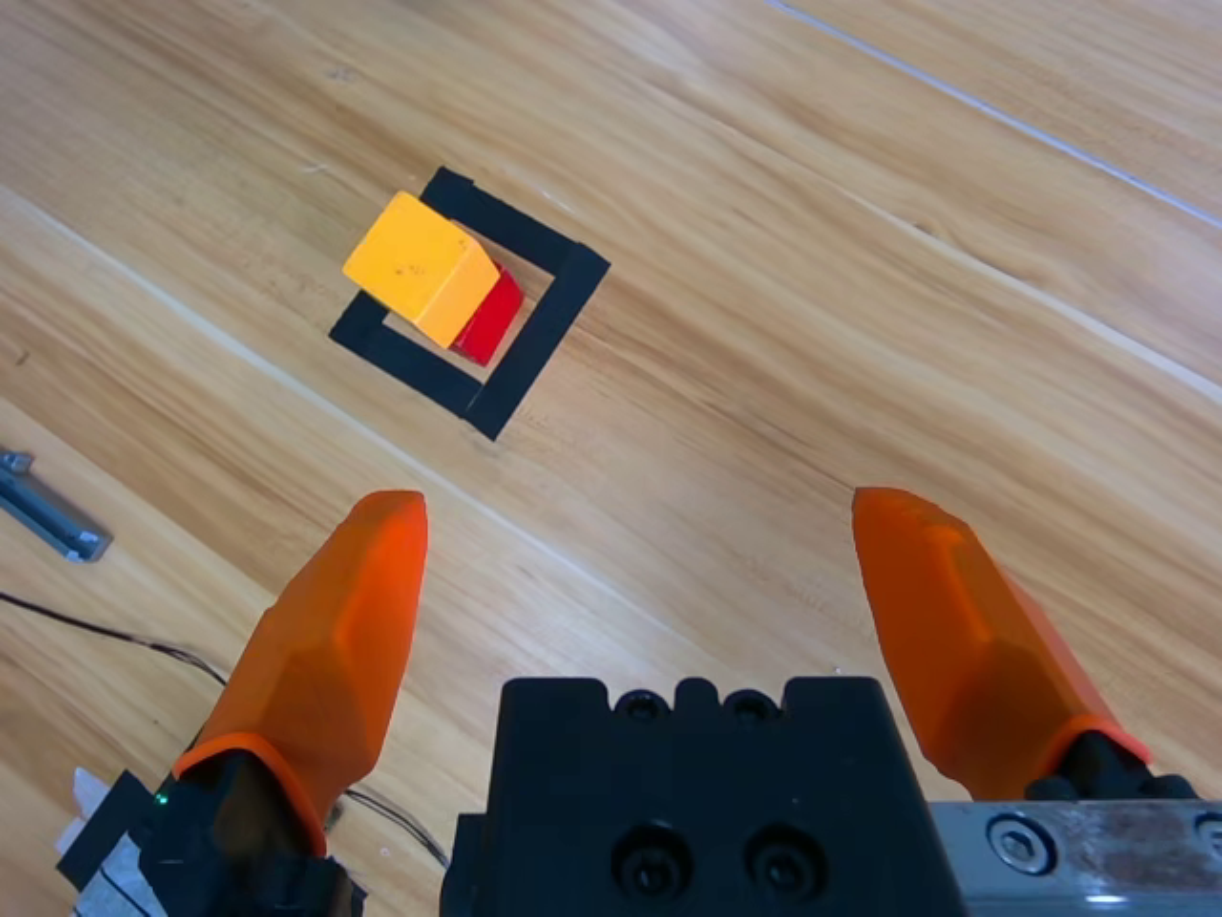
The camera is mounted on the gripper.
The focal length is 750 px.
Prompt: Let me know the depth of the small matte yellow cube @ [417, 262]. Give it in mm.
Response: approx. 284mm

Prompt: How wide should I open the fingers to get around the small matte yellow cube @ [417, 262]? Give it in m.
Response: approx. 0.050m

